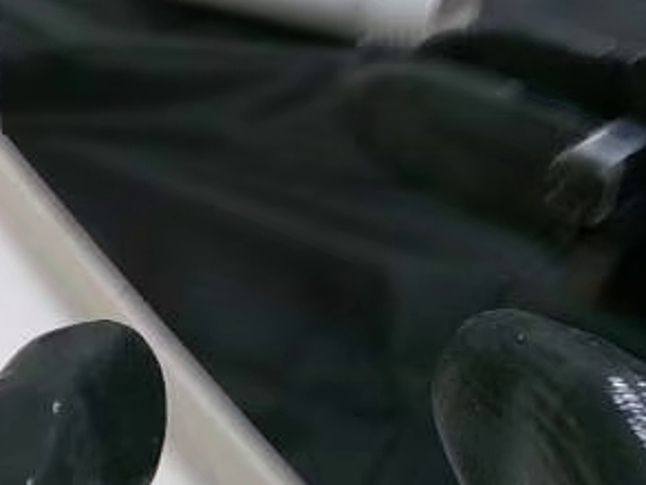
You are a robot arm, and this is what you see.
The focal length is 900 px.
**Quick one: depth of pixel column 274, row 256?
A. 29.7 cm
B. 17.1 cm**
A.

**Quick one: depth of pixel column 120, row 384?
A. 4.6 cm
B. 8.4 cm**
B.

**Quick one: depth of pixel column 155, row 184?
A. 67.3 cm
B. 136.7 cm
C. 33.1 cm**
C.

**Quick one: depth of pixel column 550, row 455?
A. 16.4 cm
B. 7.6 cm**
B.

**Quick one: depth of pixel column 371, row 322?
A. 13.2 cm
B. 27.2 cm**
B.

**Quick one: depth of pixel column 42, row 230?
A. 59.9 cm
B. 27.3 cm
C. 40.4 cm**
B.

